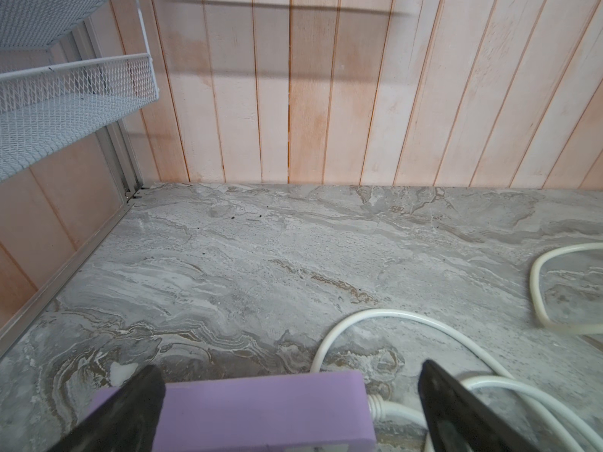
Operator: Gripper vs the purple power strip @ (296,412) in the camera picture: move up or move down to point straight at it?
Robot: Down
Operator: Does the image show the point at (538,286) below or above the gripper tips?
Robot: Above
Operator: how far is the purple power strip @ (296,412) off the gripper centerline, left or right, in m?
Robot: Right: 0.003 metres
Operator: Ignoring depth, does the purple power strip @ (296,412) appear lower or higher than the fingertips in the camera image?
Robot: Lower
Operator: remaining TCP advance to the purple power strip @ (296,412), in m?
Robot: 0.023 metres
